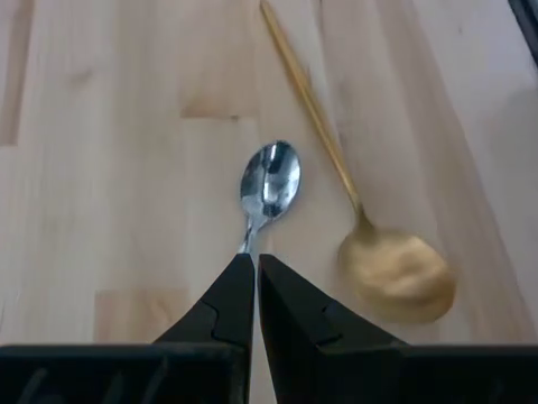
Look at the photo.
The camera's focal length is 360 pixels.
side offset from the fingertips to the blue-handled spoon at x=267, y=192:
right: 0.012 m
the gold spoon at x=397, y=269 L-R distance from jaws:
right: 0.069 m
remaining TCP advance to the gold spoon at x=397, y=269:
0.048 m
